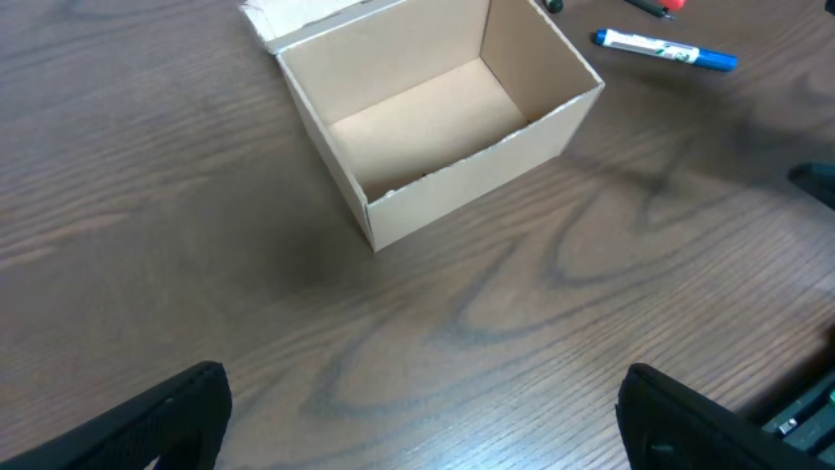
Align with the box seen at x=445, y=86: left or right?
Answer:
Right.
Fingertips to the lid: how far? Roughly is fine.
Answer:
~0.41 metres.
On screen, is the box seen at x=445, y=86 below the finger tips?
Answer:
No.
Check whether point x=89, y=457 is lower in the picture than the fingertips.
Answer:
Yes.
